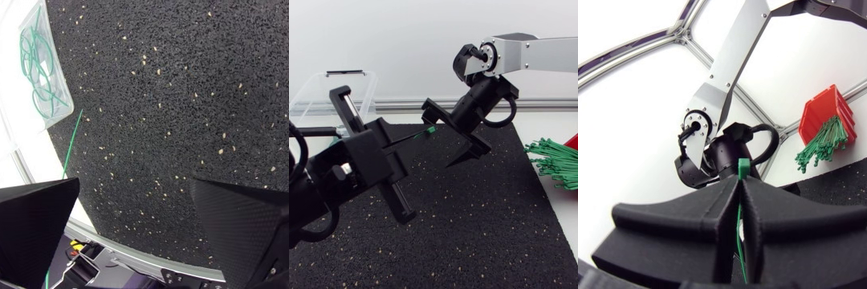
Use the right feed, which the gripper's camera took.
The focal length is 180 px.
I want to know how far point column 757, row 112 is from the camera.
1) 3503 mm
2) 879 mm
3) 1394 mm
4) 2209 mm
2
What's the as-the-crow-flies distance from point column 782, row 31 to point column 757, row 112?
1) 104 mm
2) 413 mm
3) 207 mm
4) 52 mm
2
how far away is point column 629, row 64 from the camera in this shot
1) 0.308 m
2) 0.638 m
2
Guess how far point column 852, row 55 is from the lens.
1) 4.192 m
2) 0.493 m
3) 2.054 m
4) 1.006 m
2
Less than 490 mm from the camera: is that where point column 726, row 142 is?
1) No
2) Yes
2
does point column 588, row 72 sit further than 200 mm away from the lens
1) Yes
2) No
1
